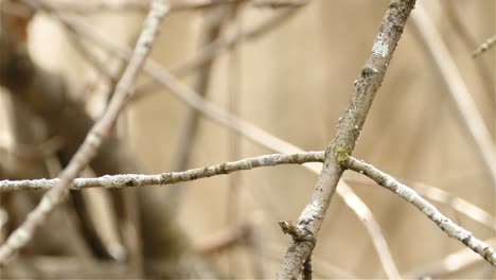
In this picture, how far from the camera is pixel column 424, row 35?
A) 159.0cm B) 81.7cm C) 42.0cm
B) 81.7cm

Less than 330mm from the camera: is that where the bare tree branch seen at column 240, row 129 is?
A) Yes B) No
B) No

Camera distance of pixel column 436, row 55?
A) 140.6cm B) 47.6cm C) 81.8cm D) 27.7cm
C) 81.8cm

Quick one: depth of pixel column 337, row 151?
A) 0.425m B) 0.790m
A) 0.425m

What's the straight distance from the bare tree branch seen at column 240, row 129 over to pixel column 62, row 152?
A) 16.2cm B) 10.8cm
A) 16.2cm

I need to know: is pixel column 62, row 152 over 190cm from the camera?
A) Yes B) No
B) No

